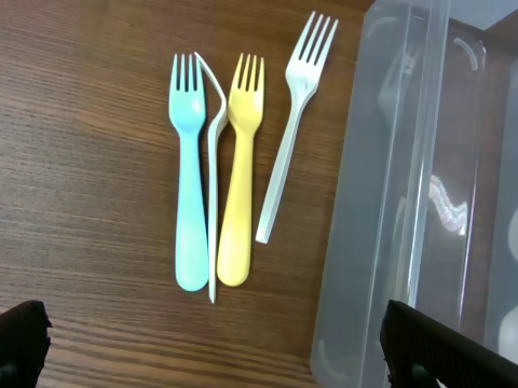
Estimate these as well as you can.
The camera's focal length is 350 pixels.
Which way, leftward or rightward in the camera's view, must the thin white fork near [305, 65] be slid to knock into the blue fork near [188, 100]?
leftward
If this shot were printed on clear film and looked at from the front, would the blue fork near [188, 100] appear on the left or right of the thin white fork near [305, 65]?
left
